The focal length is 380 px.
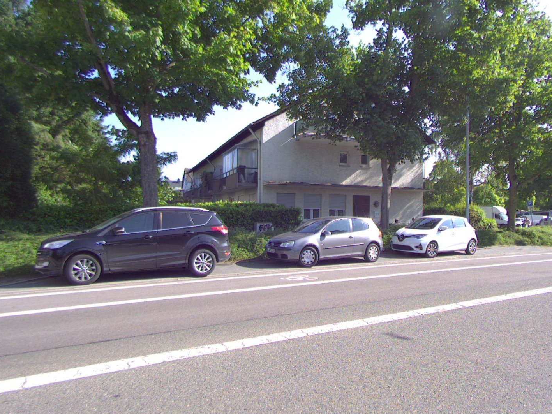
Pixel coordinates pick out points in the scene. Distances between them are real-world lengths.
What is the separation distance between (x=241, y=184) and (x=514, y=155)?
642 inches

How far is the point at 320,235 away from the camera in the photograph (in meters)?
11.7

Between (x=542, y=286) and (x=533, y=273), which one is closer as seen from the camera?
(x=542, y=286)

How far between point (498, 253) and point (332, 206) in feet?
37.0

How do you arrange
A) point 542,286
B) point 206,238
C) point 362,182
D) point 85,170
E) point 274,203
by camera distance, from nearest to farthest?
point 542,286 < point 206,238 < point 85,170 < point 274,203 < point 362,182

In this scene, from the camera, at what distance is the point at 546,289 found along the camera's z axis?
277 inches

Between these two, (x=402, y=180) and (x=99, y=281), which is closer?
(x=99, y=281)

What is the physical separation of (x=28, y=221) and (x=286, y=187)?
13672 mm

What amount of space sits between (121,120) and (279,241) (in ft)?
20.4

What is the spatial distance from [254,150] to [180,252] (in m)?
15.5

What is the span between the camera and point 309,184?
2409 centimetres

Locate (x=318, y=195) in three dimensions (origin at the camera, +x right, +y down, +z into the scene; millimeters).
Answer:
(2773, -694, 24458)

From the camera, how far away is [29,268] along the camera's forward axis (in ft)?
32.2

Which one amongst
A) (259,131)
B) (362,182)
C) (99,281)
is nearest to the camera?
(99,281)

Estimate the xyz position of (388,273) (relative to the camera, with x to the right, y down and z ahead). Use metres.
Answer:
(2.86, 1.61, 9.58)

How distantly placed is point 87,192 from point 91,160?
2.93 meters

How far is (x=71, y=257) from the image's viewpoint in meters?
8.56

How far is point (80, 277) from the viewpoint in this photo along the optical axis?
8658mm

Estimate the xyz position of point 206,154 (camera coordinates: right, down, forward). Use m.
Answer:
(-6.37, -4.71, 35.77)

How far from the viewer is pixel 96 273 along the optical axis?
28.9 feet

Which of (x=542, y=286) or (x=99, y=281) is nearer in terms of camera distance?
(x=542, y=286)

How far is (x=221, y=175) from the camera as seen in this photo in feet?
89.7

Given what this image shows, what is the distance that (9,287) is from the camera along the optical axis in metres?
8.24
